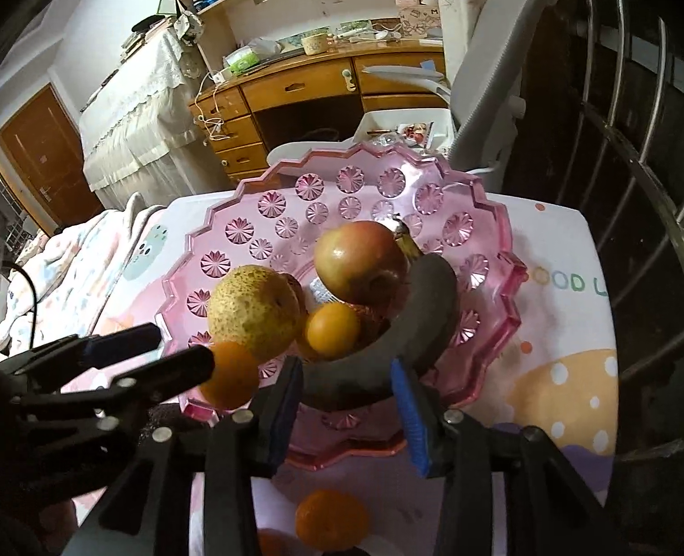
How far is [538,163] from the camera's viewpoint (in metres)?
0.538

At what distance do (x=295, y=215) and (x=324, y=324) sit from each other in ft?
0.485

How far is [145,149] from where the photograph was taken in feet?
3.733

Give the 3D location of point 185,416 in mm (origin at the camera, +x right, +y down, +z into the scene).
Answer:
(-114, 98, 158)

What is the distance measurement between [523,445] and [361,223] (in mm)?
165

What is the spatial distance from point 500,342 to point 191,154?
61.32 inches

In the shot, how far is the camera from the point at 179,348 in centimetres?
17.3

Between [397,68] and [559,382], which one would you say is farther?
[397,68]

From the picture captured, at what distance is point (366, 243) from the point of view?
0.593 ft

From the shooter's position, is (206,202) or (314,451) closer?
(314,451)

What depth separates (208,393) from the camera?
0.406ft

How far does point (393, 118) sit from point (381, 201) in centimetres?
59.6

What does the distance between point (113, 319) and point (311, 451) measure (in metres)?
0.390

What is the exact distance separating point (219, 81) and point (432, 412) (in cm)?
152.5

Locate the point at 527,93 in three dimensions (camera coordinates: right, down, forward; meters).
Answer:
(0.416, -0.429, 0.418)

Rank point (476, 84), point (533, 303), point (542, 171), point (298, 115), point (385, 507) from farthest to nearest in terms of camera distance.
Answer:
point (298, 115) > point (542, 171) > point (476, 84) > point (533, 303) > point (385, 507)

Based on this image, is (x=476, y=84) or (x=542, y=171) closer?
(x=476, y=84)

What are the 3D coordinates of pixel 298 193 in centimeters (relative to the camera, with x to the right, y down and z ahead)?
(-4.5, -8.7, 27.5)

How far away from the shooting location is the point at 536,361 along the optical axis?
16.5 centimetres

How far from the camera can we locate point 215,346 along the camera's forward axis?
139 mm

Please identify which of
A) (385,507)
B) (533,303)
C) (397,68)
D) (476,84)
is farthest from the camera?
(397,68)

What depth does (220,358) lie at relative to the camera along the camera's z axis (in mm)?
132

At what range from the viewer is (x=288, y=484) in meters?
0.157
